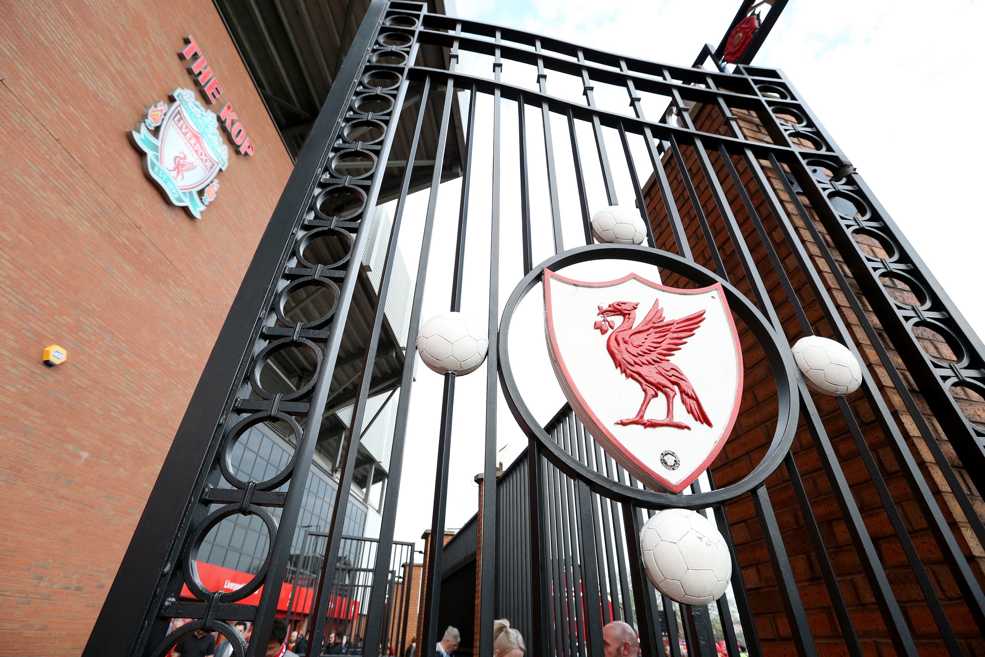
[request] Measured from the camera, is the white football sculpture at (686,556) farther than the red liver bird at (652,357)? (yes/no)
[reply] No.
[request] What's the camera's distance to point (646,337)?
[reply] Approximately 154.1 cm.
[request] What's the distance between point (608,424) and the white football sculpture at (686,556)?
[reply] Approximately 35.3 cm.
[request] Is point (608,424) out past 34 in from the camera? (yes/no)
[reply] Yes.
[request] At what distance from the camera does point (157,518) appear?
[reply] Approximately 117.3 cm.
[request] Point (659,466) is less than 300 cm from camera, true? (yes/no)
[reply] Yes.
